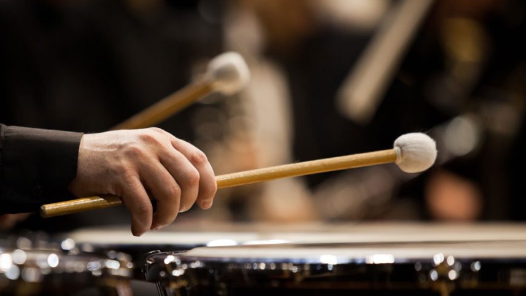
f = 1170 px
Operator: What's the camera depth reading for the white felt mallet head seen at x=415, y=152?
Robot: 41.5 inches
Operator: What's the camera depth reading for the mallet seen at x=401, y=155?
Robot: 41.7 inches
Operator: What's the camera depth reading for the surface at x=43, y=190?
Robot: 39.9 inches
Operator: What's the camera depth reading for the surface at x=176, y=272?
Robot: 37.8 inches
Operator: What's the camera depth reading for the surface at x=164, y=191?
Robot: 38.3 inches
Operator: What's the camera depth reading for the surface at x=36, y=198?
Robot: 39.9 inches
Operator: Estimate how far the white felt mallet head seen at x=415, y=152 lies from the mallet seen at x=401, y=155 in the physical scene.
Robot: 0.5 inches
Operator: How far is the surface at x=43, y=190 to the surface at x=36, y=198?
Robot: 0.4 inches
